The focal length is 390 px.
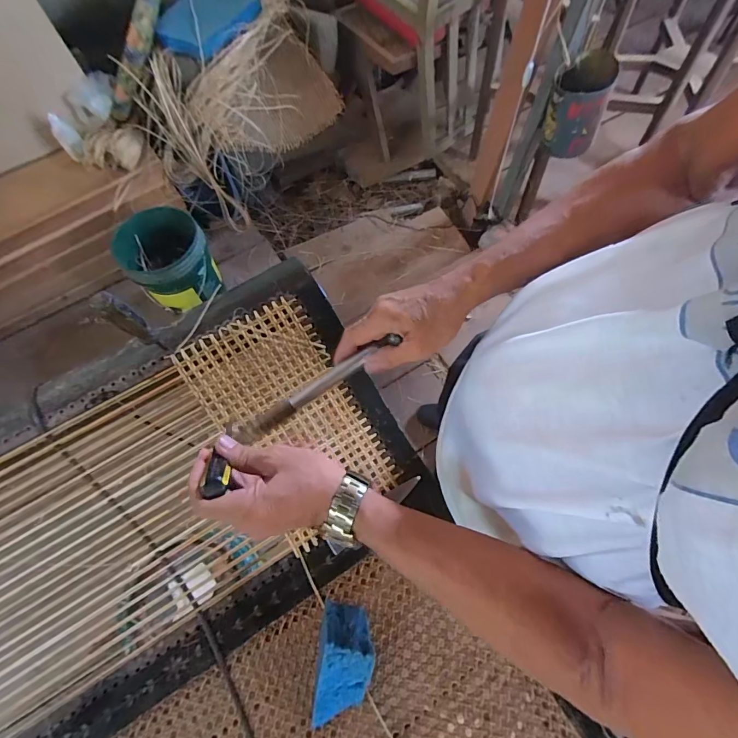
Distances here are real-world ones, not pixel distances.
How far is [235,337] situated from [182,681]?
402 millimetres

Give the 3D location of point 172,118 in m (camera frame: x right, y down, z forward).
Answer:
(-0.691, -0.879, 1.357)

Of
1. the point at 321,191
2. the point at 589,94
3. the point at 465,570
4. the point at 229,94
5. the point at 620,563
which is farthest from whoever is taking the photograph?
the point at 321,191

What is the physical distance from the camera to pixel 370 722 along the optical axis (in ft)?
1.346

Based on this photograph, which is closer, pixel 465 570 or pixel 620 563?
pixel 620 563

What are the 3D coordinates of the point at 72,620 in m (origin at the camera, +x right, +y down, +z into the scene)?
(-0.348, 0.296, 0.454)

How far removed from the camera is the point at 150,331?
43.0cm

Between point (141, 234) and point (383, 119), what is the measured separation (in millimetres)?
1221

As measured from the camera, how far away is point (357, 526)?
33.1 cm

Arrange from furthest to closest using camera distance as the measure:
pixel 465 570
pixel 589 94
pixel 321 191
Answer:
pixel 321 191, pixel 589 94, pixel 465 570

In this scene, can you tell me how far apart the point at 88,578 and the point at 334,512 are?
35.4cm

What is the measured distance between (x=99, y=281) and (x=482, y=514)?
5.904 feet

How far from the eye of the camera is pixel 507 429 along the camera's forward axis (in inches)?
12.85

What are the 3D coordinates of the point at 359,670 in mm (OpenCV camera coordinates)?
(-9, 307, 393)

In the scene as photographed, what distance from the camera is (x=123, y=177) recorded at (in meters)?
1.379

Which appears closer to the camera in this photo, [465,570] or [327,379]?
[465,570]

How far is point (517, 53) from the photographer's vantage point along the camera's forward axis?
1.164m

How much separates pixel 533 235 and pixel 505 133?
1317 millimetres

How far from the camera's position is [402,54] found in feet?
4.553

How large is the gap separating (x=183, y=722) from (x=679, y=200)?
0.713 meters

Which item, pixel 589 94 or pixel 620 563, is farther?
pixel 589 94

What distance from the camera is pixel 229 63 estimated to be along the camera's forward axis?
4.340ft

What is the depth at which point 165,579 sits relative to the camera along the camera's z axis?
1.544 ft
